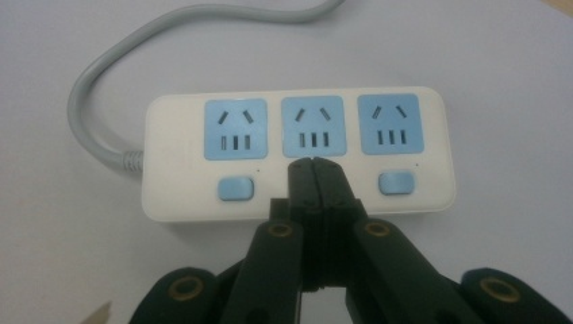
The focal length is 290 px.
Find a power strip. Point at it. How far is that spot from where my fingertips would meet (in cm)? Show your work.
Where the fingertips would meet: pixel (309, 179), depth ≈ 11.2 cm
Power strip: pixel (226, 138), depth ≈ 15.8 cm
Forward = object depth - fingertip depth = 15.8 - 11.2 = 4.6 cm
Right of the fingertips ≈ -4.1 cm
Down from the fingertips ≈ -1.9 cm
Distance = √(forward² + right² + down²) = √(4.6² + (-4.1)² + (-1.9)²) = 6.4 cm
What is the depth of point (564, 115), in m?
0.19
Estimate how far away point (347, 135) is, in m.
0.16
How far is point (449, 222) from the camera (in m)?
0.18
